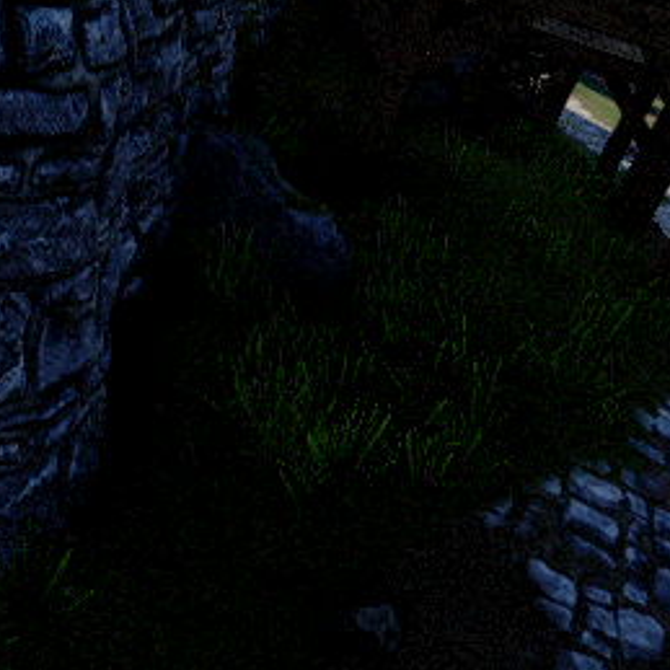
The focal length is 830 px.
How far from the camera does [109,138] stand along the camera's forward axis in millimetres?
4888

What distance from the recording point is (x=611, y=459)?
7.47m

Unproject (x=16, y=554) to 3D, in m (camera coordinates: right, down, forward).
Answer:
(-2.03, 1.38, 5.19)

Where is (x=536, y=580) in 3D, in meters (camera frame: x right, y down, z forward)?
(1.25, 1.59, 6.42)

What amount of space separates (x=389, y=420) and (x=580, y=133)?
27.3 m

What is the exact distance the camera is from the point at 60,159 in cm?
447

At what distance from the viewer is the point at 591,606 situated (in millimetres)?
6423

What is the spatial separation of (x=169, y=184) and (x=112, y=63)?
9.08ft

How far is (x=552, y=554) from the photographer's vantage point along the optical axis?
659 cm

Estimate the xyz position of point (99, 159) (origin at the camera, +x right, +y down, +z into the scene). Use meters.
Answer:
(-1.45, -1.07, 4.82)

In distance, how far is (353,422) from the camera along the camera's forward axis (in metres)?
6.66

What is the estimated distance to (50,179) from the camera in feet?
14.5

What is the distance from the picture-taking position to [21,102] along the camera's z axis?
4.13m

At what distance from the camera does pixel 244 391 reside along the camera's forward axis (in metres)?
6.74
